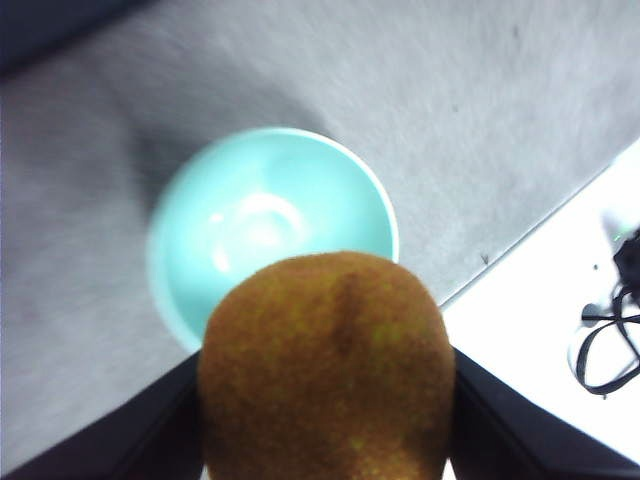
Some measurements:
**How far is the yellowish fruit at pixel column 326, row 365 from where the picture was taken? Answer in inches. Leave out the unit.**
3.1

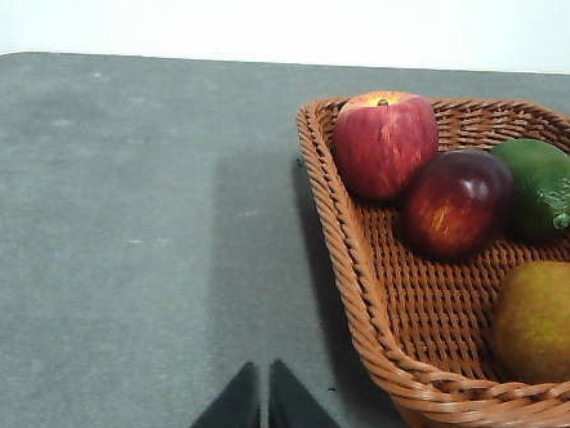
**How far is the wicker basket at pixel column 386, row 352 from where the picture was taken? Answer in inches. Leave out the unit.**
8.2

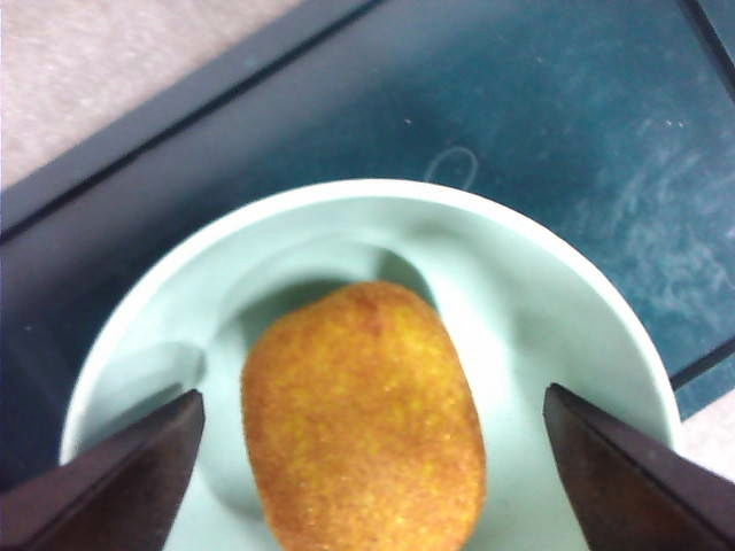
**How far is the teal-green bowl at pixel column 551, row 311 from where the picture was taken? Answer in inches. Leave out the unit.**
4.9

